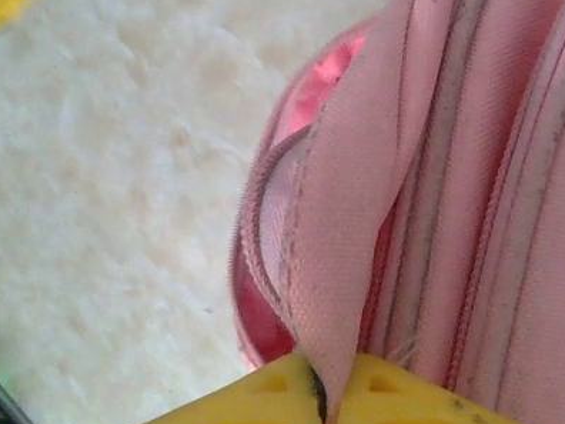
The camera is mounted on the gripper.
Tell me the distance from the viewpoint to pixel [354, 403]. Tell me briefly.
About 2.9 inches.
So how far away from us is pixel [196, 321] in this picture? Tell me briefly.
Looks like 14.4 inches.
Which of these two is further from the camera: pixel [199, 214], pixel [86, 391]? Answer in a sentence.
That's pixel [86, 391].
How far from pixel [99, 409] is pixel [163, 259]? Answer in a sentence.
I'd say 5.1 inches.
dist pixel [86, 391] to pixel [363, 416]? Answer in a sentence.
I'd say 15.9 inches.
